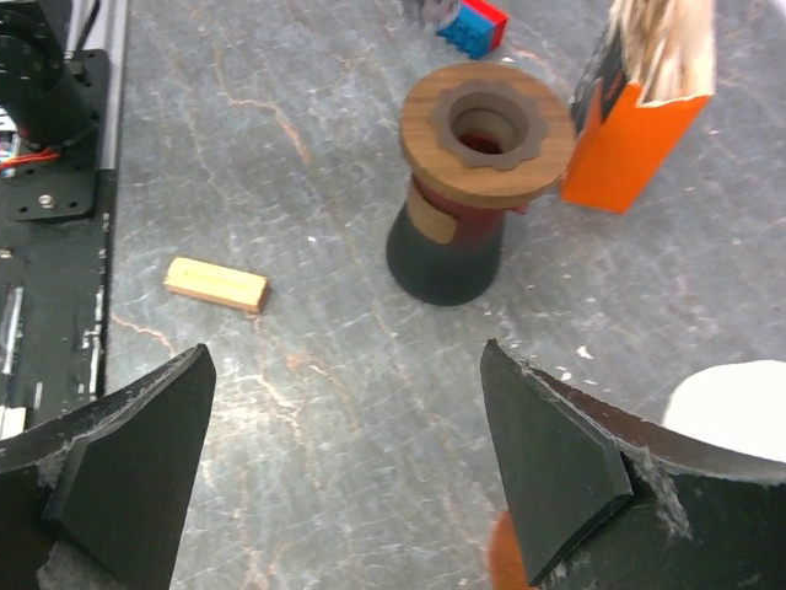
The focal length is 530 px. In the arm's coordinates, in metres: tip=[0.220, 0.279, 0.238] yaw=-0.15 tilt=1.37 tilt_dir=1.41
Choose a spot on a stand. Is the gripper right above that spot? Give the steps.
Stand: pixel (485, 129)
Spot straight below the gripper: (333, 480)
Offset right in the picture ~ 0.086 m
Offset up in the picture ~ 0.185 m
Picture right, in the arm's axes = (cos(yaw), sin(yaw)) = (cos(-0.15), sin(-0.15)) = (0.989, -0.149)
Picture up, in the arm's axes = (-sin(yaw), cos(yaw)) = (0.149, 0.989)
Move = offset right * picture right + offset up * picture up = 0.086 * (0.989, -0.149) + 0.185 * (0.149, 0.989) = (0.113, 0.170) m
Target = tip + move = (0.220, 0.279) + (0.113, 0.170) = (0.333, 0.449) m
Distance to move = sqrt(0.113**2 + 0.170**2) = 0.204 m
Lined up (within 0.02 m)? 0.204 >= 0.02, so no
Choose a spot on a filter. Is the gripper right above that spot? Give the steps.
Filter: pixel (780, 412)
Spot straight below the gripper: (333, 480)
Offset right in the picture ~ 0.122 m
Offset up in the picture ~ -0.015 m (as if seen from straight overhead; perspective puts the point's pixel above the landing spot)
Picture right, in the arm's axes = (cos(yaw), sin(yaw)) = (cos(-0.15), sin(-0.15)) = (0.989, -0.149)
Picture up, in the arm's axes = (-sin(yaw), cos(yaw)) = (0.149, 0.989)
Move = offset right * picture right + offset up * picture up = 0.122 * (0.989, -0.149) + (-0.015) * (0.149, 0.989) = (0.118, -0.033) m
Target = tip + move = (0.220, 0.279) + (0.118, -0.033) = (0.338, 0.246) m
Distance to move = sqrt(0.118**2 + (-0.033)**2) = 0.123 m
Lined up (within 0.02 m)? 0.123 >= 0.02, so no
